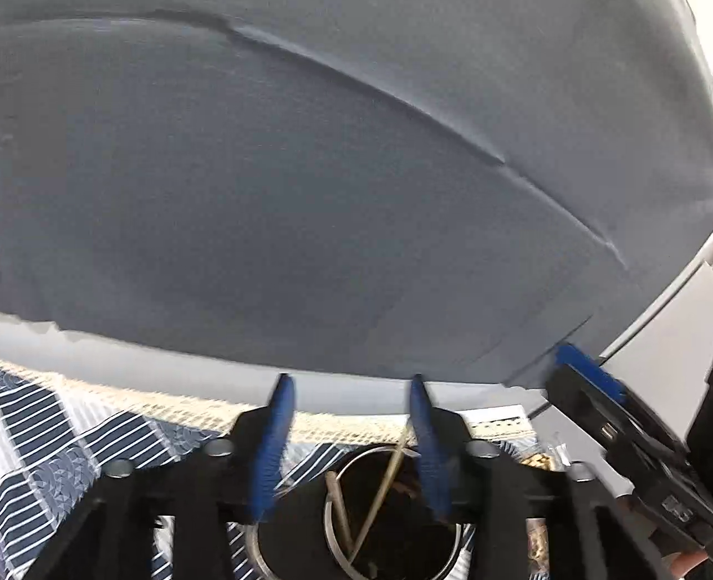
How far back from the lens is point (76, 412), in cm? Round it. Return JSON.
Answer: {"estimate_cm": 23}
Which is the more distant of point (228, 286) and point (463, 366)? Return JSON.
Answer: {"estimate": "point (463, 366)"}
Point (524, 129) is how far from the camera, in cm? Round it. Return JSON.
Answer: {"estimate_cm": 22}
How much further away from here is point (505, 165) than point (336, 31), in cm? Round it. Return JSON.
Answer: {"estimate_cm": 9}
How far is point (130, 427) from me, looking through this camera, in cm? Round it. Return JSON.
Answer: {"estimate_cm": 26}
What's the 3D distance point (228, 286) to point (130, 427), in cm? Round it. Return JSON.
Answer: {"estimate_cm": 17}
